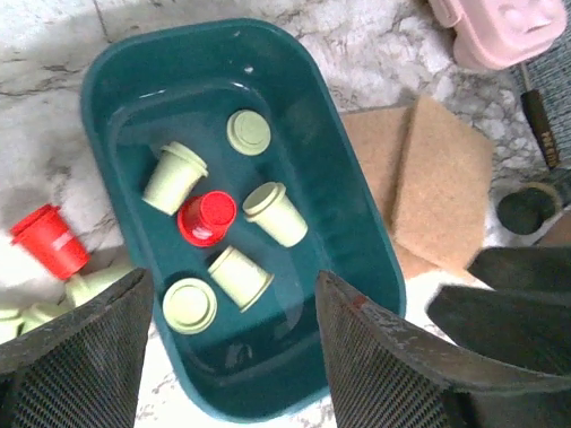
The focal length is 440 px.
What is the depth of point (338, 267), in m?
0.345
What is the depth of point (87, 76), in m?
0.251
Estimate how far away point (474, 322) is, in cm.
16.7
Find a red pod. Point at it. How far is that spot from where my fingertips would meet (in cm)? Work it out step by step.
Where the fingertips would meet: at (219, 278), depth: about 15.0 cm
Red pod: at (43, 234), depth: about 26.2 cm
Ahead = object depth - fingertip depth = 26.2 - 15.0 = 11.2 cm
Right of the fingertips: about -10.9 cm
Down from the fingertips: about -1.3 cm
Distance = sqrt(ahead^2 + right^2 + down^2) = sqrt(11.2^2 + (-10.9)^2 + (-1.3)^2) = 15.7 cm
